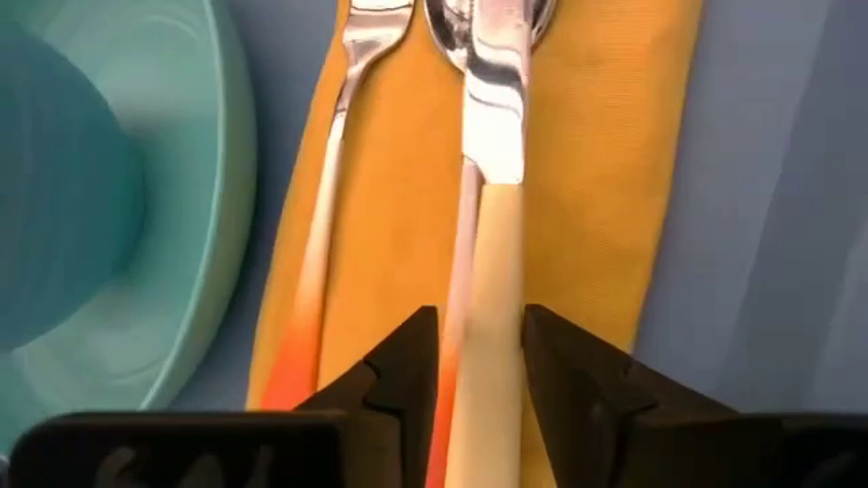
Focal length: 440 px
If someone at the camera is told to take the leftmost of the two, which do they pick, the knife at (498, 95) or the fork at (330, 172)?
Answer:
The fork.
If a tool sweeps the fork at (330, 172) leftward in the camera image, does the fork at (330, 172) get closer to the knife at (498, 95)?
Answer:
No.
